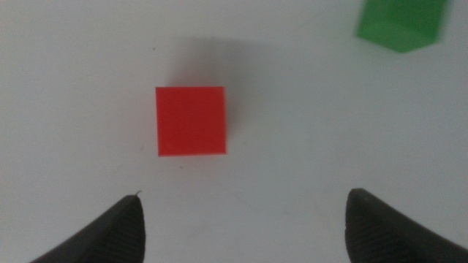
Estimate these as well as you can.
Input: If crop_x is updated from the red cube at (191,120)'s center x to the green cube at (402,21)'s center x, does the crop move toward the left or right?
(A) right (B) left
Output: A
Input: To pan the camera from the green cube at (402,21) toward the red cube at (191,120), which way should it turn, right or left?
(A) right (B) left
Output: B
